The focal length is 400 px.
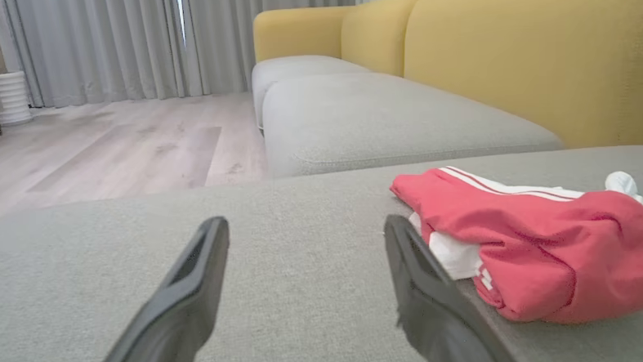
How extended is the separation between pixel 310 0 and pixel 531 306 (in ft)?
12.39

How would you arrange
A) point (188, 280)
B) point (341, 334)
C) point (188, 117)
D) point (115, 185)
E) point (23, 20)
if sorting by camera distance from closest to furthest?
point (188, 280)
point (341, 334)
point (115, 185)
point (188, 117)
point (23, 20)

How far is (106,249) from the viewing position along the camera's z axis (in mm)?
350

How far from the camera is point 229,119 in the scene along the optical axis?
8.722 feet

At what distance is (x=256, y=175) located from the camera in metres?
1.63

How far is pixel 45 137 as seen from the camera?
242.6 cm

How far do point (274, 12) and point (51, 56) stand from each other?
83.36 inches

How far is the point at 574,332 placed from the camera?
0.794ft

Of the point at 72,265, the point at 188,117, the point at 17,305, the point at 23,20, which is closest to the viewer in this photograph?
the point at 17,305

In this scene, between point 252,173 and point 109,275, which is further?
point 252,173

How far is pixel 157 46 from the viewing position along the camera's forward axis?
3.52 m

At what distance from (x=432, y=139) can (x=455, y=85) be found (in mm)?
638

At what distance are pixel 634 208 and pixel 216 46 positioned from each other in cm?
378.3

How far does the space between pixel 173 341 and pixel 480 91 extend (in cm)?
123.3

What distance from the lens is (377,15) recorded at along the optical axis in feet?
6.72

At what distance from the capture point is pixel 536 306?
215 millimetres

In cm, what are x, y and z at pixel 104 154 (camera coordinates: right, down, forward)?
(-110.8, -13.5, 199.3)

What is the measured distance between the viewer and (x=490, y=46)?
3.634 feet

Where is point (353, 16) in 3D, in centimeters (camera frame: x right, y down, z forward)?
(19.7, -102.4, 252.9)

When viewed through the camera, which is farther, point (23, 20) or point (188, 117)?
point (23, 20)

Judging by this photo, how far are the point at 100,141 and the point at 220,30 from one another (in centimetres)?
177.6

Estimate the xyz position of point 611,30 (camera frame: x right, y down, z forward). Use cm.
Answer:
(52.5, -27.3, 73.7)

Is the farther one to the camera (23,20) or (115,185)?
(23,20)
